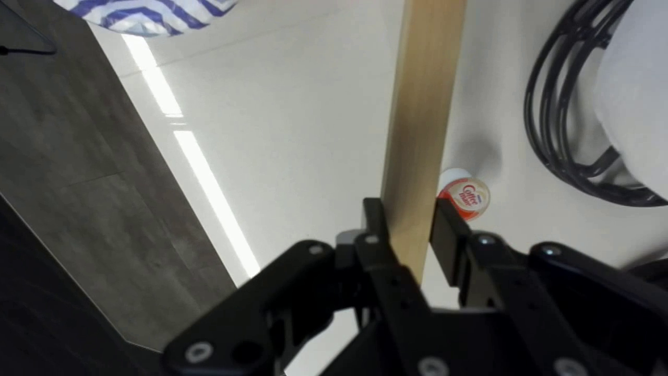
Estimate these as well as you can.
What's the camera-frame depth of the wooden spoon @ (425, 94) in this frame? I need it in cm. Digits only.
14.6
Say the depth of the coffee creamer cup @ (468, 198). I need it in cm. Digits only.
25.8
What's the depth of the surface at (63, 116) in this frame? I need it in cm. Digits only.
115.3
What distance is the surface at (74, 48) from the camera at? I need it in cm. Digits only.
105.7
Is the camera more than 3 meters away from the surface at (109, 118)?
no
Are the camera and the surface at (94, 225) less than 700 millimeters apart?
no
